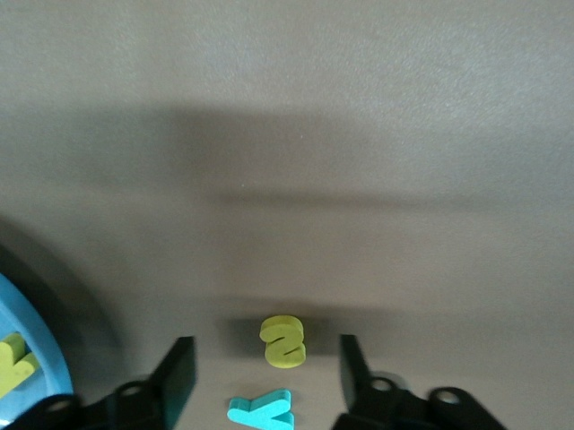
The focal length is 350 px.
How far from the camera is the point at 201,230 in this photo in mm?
156

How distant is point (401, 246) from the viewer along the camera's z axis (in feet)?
0.50

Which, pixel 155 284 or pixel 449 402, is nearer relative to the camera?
pixel 449 402

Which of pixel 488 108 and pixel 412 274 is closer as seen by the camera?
pixel 488 108

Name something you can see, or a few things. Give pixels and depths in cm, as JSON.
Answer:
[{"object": "blue plate", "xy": [52, 360], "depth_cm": 15.0}]

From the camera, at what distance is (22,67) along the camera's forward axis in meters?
0.14

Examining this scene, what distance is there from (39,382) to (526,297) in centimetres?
24.1

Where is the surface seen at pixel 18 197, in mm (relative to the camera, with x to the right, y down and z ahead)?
(-122, -10, 155)

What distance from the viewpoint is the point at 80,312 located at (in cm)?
17.0

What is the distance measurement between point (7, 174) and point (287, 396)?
0.17m

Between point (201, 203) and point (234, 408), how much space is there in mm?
107

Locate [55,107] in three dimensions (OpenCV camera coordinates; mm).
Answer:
(-98, -46, 143)

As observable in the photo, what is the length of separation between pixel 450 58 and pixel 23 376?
9.42 inches

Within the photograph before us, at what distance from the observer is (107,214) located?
6.13 inches

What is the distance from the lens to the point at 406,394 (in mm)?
115

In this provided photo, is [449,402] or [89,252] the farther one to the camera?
[89,252]

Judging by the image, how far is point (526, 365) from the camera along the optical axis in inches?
6.61

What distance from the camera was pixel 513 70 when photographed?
13.1 cm
